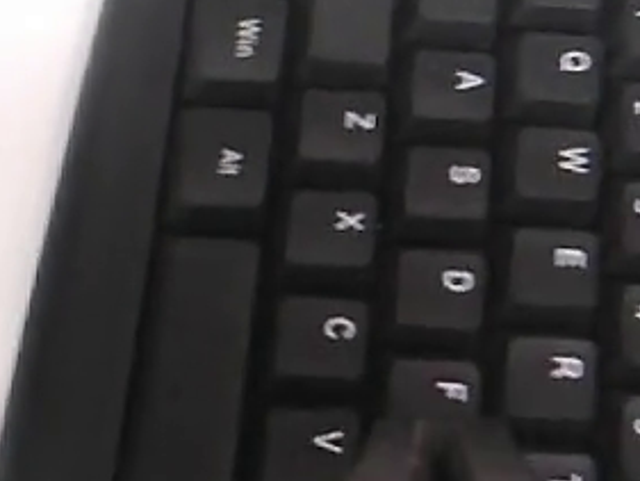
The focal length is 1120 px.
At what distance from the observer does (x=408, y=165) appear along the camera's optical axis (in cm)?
19.3

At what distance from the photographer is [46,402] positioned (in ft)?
0.617

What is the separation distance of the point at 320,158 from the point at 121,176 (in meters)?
0.035

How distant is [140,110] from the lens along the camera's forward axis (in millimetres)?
203

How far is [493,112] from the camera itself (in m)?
0.197

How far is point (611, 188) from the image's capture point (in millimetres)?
193

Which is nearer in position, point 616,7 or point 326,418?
point 326,418

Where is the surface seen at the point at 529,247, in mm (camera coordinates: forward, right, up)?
(187, 35, -1)

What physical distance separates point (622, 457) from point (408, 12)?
0.289ft

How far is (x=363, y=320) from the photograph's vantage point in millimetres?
185

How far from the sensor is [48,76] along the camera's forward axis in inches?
8.72

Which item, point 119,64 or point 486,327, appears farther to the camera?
point 119,64

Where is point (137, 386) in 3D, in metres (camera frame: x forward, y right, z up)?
(0.186, -0.029, -0.024)

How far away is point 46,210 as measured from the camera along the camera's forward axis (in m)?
0.212

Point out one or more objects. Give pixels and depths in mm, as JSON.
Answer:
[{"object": "keyboard", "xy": [269, 153], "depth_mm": 195}]

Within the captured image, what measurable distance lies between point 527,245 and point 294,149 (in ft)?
0.142

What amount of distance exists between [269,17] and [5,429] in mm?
84
